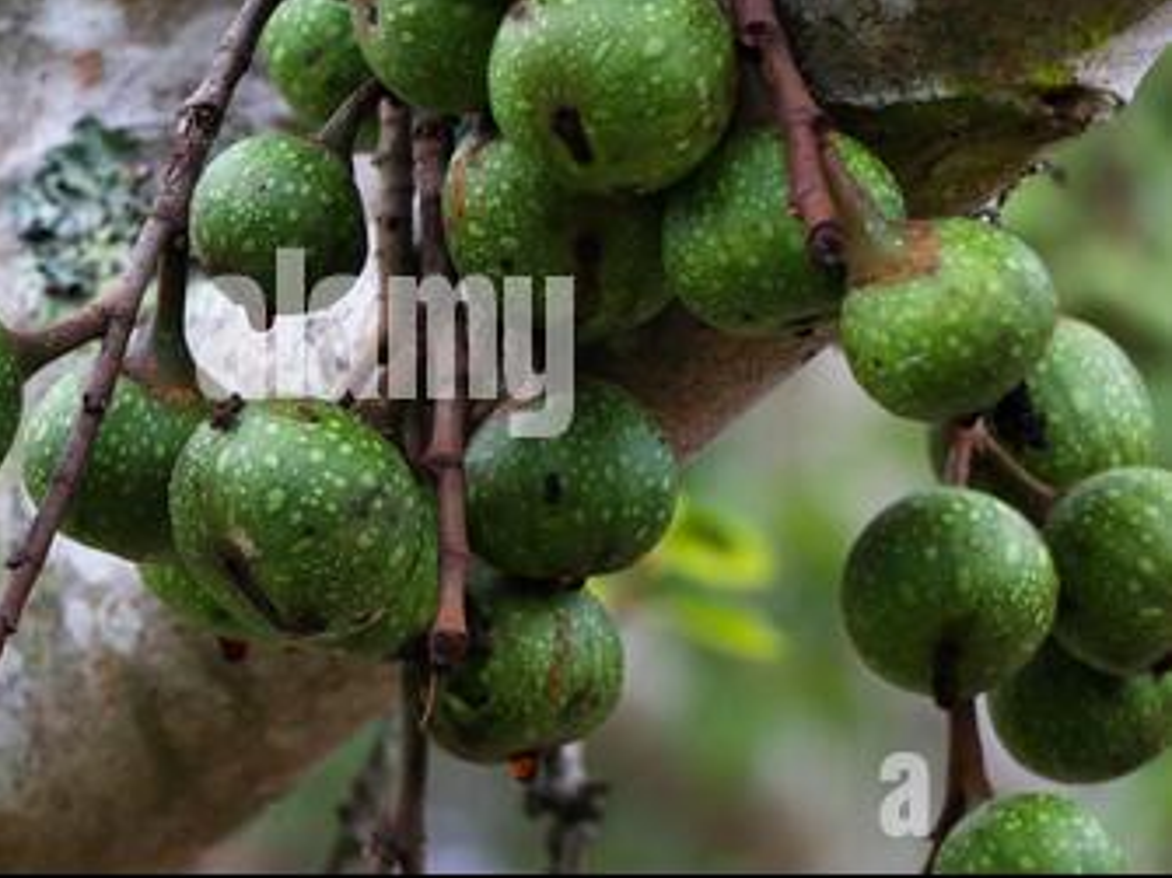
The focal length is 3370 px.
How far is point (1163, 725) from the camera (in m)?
0.426
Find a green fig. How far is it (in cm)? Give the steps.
Location: (302, 522)
Endpoints: (190, 442), (421, 606)
Size in pixels = sqrt((421 - 190)^2 + (606 - 442)^2) = 283 px
Physical size: about 3.2 cm
Distance = focal length * physical size / size in pixels = 3370 * 3.2 / 283 = 38.1 cm
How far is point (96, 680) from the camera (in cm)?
50.2
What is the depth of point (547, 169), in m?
0.387
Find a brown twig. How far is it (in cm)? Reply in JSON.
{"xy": [113, 341], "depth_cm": 38.0}
